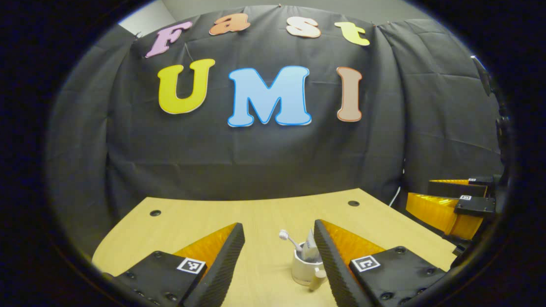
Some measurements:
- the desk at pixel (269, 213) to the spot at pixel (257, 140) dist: 37.6 cm
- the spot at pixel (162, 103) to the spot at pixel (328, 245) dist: 92.0 cm
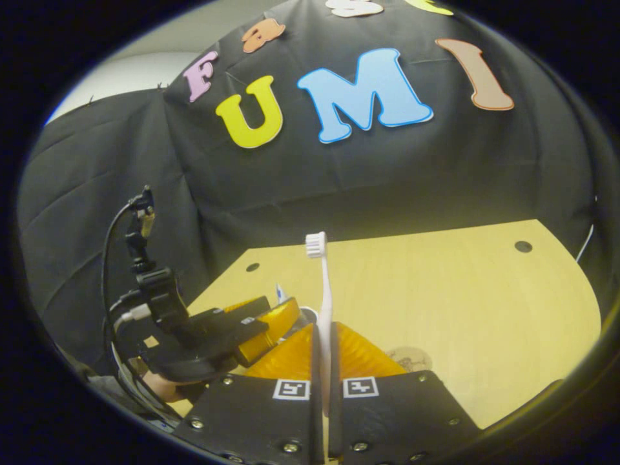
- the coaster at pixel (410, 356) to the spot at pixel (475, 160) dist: 53.2 cm
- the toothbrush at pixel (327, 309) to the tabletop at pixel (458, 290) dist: 32.9 cm
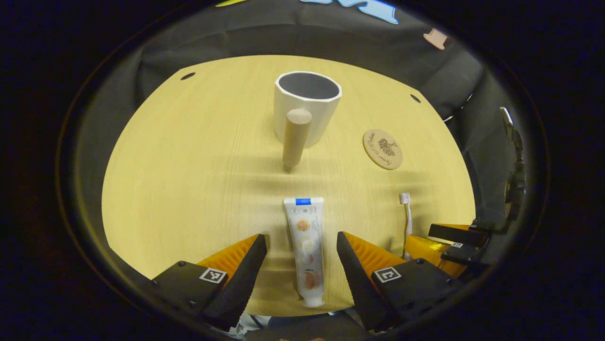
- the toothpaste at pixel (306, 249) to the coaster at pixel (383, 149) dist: 24.4 cm
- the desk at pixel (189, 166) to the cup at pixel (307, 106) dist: 20.6 cm
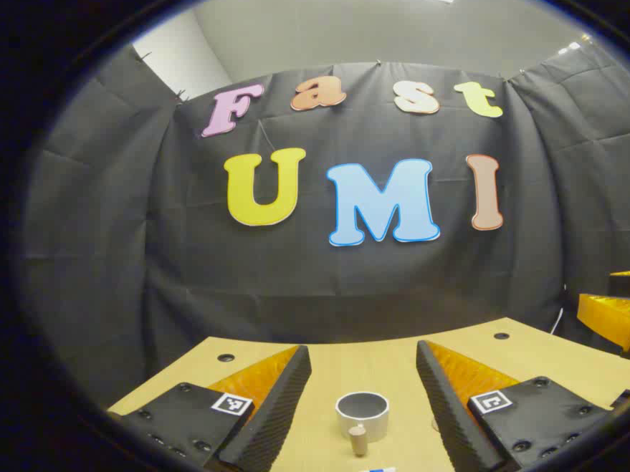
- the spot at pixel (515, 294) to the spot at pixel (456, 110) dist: 83.6 cm
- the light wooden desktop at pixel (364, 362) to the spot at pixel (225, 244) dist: 62.3 cm
